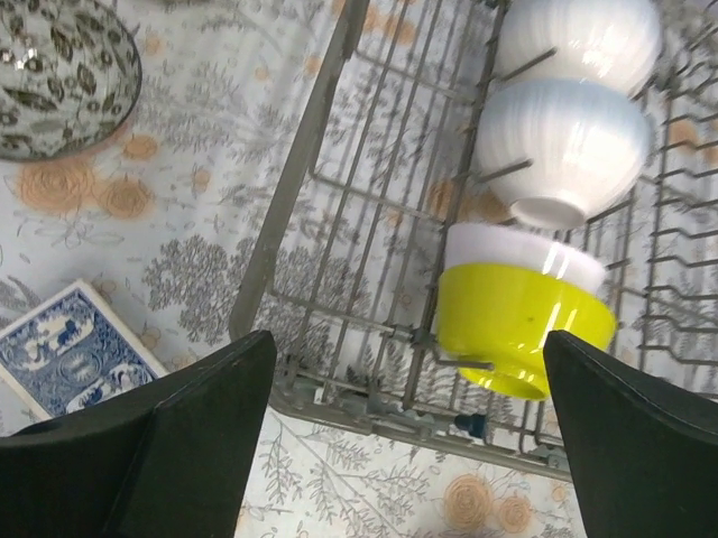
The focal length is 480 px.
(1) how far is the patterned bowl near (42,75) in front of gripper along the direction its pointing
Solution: 8.7 in from the fingertips.
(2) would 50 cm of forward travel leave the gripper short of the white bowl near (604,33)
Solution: Nope
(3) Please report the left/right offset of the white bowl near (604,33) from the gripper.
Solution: That's 4.9 in right.
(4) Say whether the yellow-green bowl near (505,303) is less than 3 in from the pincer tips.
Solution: Nope
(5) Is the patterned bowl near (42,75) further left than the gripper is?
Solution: Yep
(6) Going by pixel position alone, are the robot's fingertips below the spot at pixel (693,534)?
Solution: Nope.
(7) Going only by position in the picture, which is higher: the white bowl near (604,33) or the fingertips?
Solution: In the picture, the white bowl near (604,33) appears higher than the fingertips.
